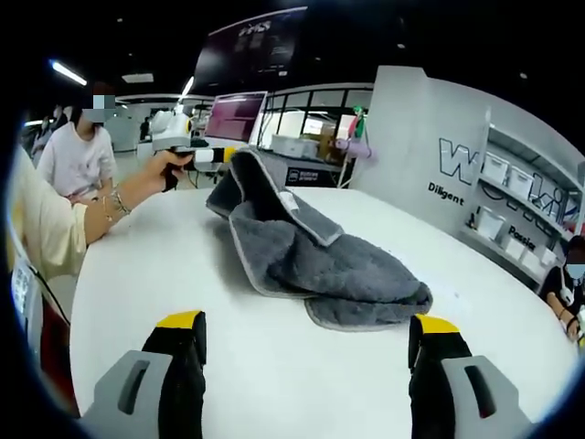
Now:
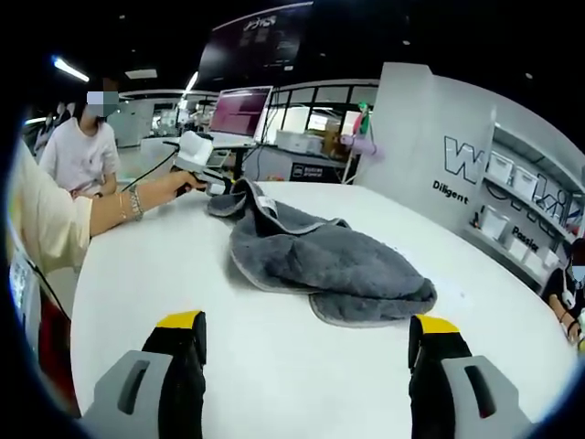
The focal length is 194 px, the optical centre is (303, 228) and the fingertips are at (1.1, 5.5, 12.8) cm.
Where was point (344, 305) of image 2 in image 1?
[339, 309]
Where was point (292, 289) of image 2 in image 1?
[288, 293]
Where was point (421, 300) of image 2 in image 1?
[417, 304]
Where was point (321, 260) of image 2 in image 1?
[316, 264]
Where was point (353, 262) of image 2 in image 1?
[348, 266]
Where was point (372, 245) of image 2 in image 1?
[367, 249]
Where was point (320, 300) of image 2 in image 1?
[315, 304]
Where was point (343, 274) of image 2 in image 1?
[337, 278]
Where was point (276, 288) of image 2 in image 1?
[273, 292]
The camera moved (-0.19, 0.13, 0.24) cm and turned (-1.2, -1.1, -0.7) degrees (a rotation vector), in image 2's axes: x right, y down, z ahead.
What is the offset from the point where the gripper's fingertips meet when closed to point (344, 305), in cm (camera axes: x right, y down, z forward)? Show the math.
In image 1: (339, 309)
Lens distortion: small
Corrected for the turn = (339, 309) rotated by (1.2, 1.1, 0.7) degrees = (342, 305)
Parallax in x = 342 - 344 = -2 px, too small to triangulate
Depth by eye: about 22.2 cm
Right of the camera: about 5.1 cm
Down from the camera: about 9.5 cm
Offset = (right, down, depth) - fingertips = (5.1, 9.5, 22.2) - (1.1, 5.5, 12.8) = (4.0, 4.0, 9.4) cm
Would the fingertips close on that exact spot? no
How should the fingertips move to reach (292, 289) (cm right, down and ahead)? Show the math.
In image 1: (288, 293)
Lens distortion: small
Corrected for the turn = (288, 293) rotated by (1.2, 1.1, 0.7) degrees = (291, 288)
Parallax in x = 291 - 292 = -1 px, too small to triangulate
Depth by eye: about 24.2 cm
Right of the camera: about -1.4 cm
Down from the camera: about 7.9 cm
Offset = (right, down, depth) - fingertips = (-1.4, 7.9, 24.2) - (1.1, 5.5, 12.8) = (-2.5, 2.4, 11.4) cm
Would the fingertips close on that exact spot? no
